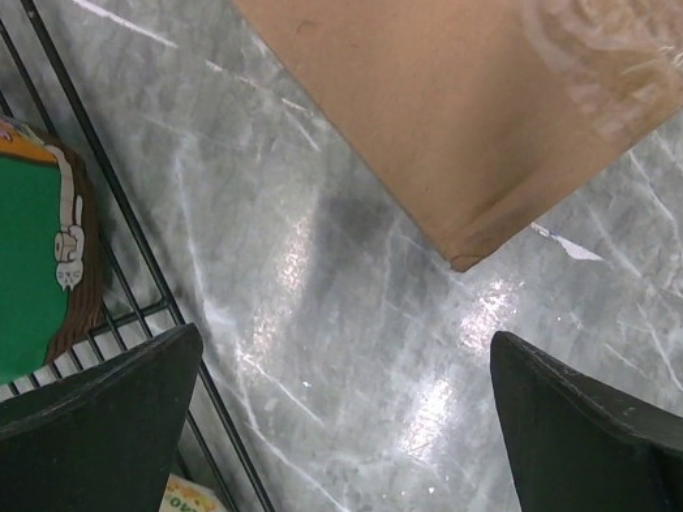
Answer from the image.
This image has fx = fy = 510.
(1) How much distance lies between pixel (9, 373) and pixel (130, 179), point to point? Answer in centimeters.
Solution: 10.5 centimeters.
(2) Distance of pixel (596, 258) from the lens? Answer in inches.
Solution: 9.6 inches.
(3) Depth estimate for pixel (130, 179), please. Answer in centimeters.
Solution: 26.1 centimeters.
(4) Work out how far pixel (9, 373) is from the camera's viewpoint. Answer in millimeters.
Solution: 209 millimeters.
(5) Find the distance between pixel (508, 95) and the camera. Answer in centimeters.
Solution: 13.9 centimeters.
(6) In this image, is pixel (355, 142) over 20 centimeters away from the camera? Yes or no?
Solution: No.
